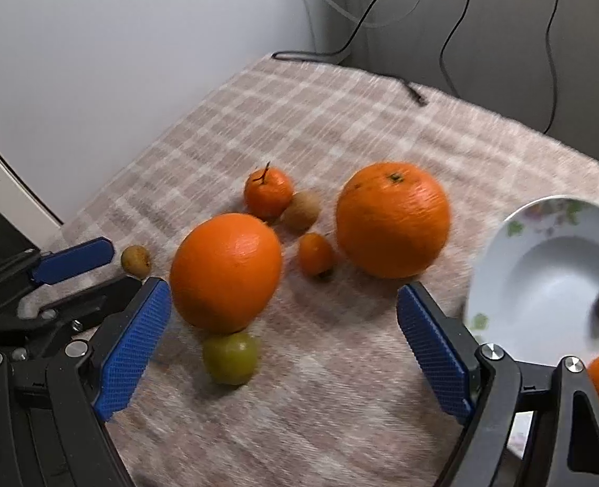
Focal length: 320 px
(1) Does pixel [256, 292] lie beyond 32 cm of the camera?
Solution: no
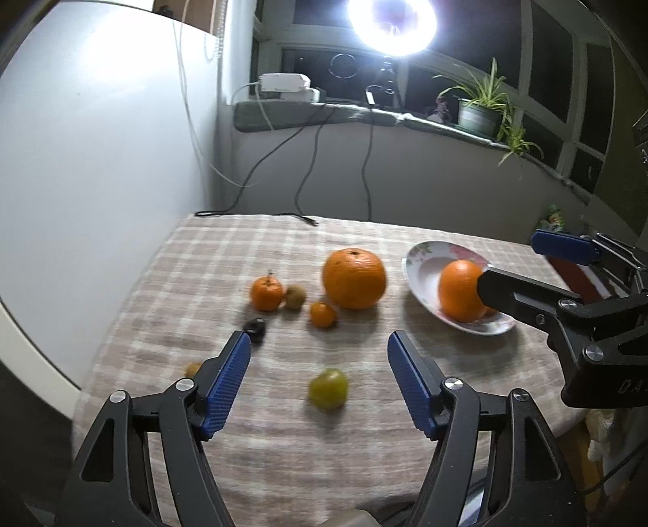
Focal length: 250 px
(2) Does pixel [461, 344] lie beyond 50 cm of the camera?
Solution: no
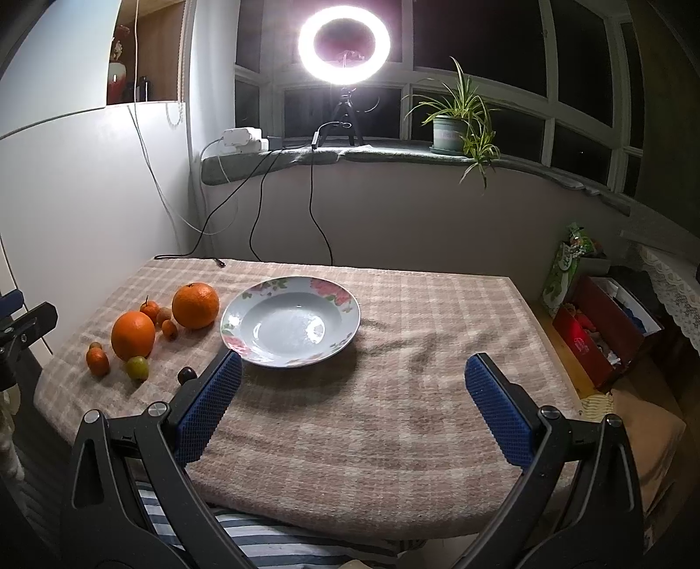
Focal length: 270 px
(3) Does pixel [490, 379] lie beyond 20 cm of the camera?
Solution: no
